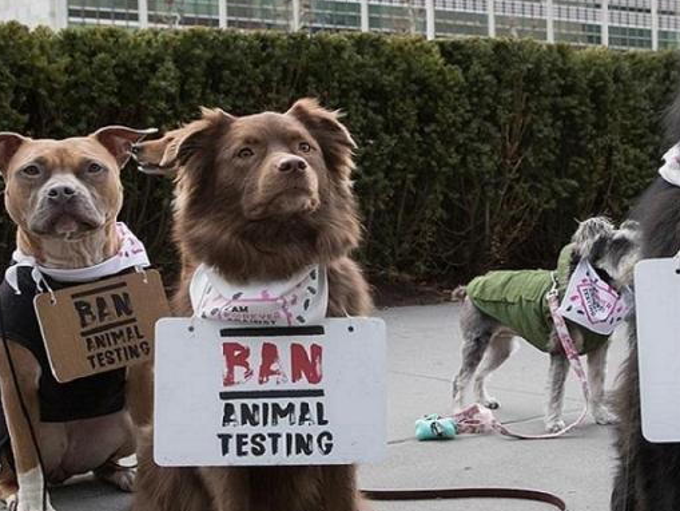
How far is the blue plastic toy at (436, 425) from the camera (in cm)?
517.6
